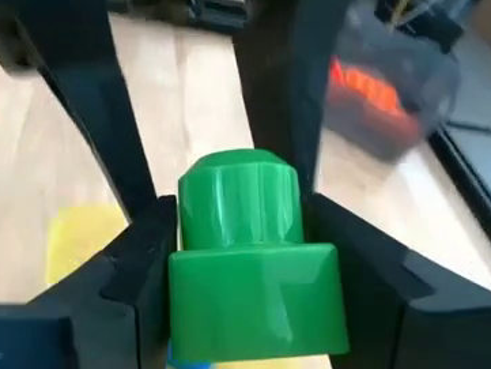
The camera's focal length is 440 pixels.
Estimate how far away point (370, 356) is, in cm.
6.9
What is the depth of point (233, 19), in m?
0.54
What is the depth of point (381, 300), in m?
0.07
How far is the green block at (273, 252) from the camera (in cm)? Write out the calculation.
Physical size ≈ 3.0 cm
Edge pixels: (169, 260), (335, 248)
Size in pixels = √((335 − 169)² + (260 − 248)²) = 166 px
Depth = focal length × physical size / size in pixels = 440 × 3.0 / 166 = 8.0 cm
